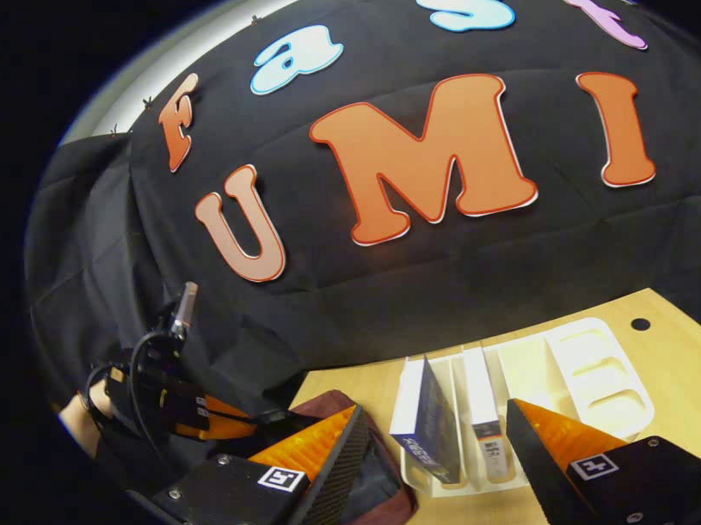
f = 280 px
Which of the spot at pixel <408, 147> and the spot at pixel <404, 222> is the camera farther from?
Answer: The spot at pixel <404, 222>.
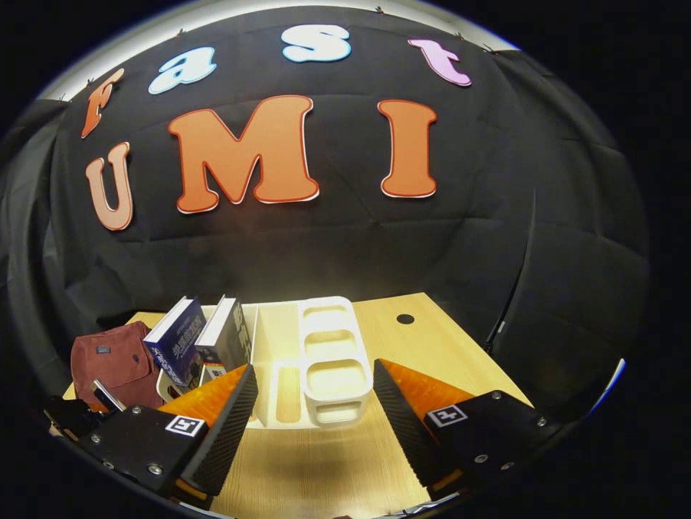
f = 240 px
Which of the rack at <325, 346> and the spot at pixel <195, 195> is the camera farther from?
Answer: The spot at pixel <195, 195>.
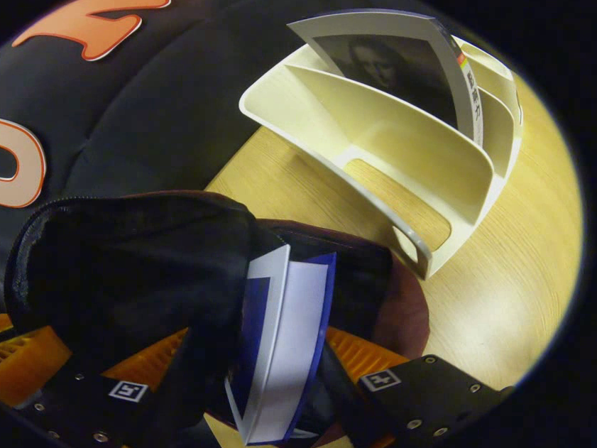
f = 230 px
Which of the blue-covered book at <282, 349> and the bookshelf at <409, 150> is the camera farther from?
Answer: The bookshelf.
